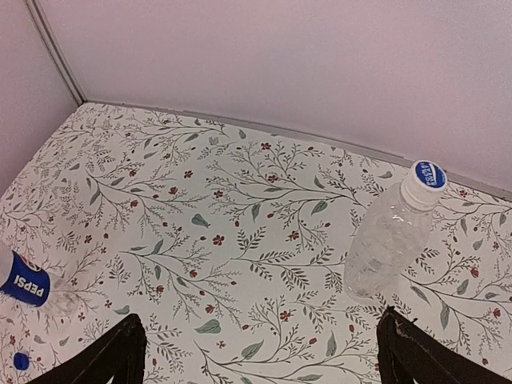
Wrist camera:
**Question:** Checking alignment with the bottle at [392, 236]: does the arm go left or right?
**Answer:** Right, I think.

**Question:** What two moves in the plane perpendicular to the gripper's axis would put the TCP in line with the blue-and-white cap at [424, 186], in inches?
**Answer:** You'd move 4.4 in right and 0.9 in up.

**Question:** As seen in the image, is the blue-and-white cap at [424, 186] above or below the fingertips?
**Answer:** In the image, the blue-and-white cap at [424, 186] is above the fingertips.

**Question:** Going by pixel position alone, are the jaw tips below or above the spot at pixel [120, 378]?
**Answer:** In the picture, the jaw tips are above the spot at pixel [120, 378].

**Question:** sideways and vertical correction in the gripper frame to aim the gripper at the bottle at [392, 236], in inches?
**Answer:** Move 4.4 in right and 1.4 in down.

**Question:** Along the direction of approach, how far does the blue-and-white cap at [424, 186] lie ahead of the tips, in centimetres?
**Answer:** The blue-and-white cap at [424, 186] is 8.3 cm ahead.

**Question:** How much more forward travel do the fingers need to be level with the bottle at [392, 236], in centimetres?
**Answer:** The bottle at [392, 236]: 10.8 cm.

